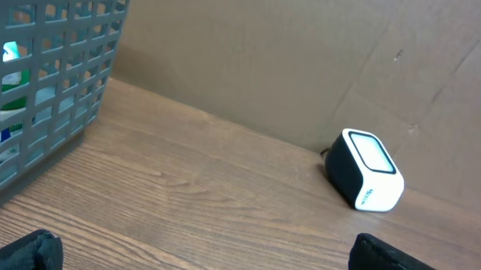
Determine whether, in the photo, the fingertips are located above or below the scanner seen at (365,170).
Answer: Below.
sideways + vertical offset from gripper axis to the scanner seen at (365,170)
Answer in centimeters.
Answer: 25.7 cm to the right and 17.1 cm down.
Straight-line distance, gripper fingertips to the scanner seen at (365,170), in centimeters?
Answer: 44.9 cm.
